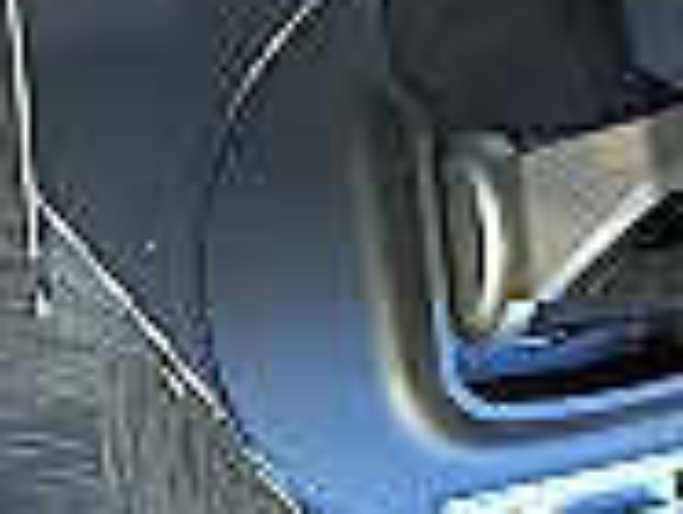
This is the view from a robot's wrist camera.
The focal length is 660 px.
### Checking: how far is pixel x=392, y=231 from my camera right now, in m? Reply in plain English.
Pixel x=392, y=231 is at a depth of 0.406 m.

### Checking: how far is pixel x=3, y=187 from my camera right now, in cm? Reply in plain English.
Pixel x=3, y=187 is at a depth of 64.9 cm.

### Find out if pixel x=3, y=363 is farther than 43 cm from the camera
yes

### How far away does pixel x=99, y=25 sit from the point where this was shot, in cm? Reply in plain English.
From the viewpoint of this photo, pixel x=99, y=25 is 40.2 cm away.

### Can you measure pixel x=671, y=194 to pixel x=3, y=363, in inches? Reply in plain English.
Going straight from pixel x=671, y=194 to pixel x=3, y=363 covers 24.0 in.

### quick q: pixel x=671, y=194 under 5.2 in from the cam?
no

